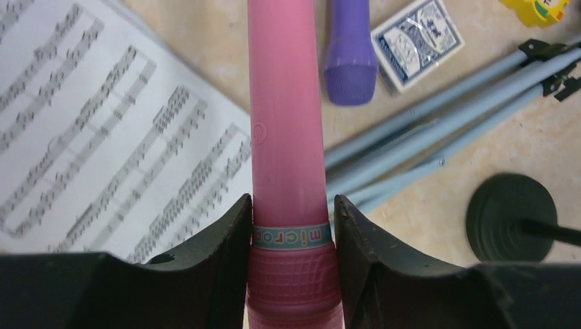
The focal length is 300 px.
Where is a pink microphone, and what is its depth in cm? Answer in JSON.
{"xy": [293, 298], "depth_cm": 11.0}
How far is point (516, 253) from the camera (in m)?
0.326
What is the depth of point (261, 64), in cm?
12.7
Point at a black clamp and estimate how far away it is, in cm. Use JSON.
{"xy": [539, 51], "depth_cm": 30.2}
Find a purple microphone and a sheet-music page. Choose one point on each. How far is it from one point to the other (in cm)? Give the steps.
Purple microphone: at (351, 59), depth ≈ 24.4 cm
Sheet-music page: at (126, 138), depth ≈ 25.2 cm
Gap in the image plane ≈ 20.2 cm
Depth gap = 25.2 - 24.4 = 0.8 cm
Total distance = √(gap in the image plane² + depth gap²) = √(20.2² + 0.8²) = 20.2 cm
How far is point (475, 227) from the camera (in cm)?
32.1
